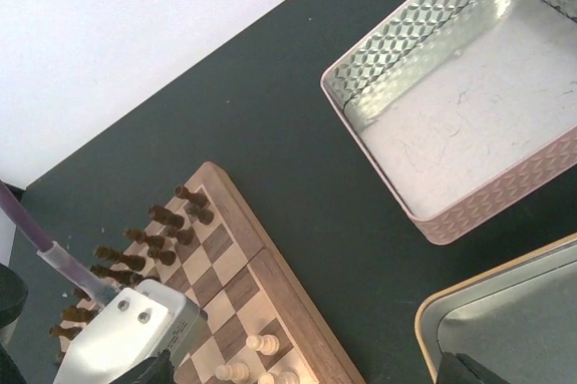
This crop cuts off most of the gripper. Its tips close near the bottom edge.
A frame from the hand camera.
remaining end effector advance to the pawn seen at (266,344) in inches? 6.4 inches.
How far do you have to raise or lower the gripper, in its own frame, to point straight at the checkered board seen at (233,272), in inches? 4.2 inches down.
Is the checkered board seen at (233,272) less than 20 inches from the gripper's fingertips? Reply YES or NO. YES.
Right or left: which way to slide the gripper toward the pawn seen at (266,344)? Left.
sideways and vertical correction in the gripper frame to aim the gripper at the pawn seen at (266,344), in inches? 1.1 inches left; 5.2 inches down.
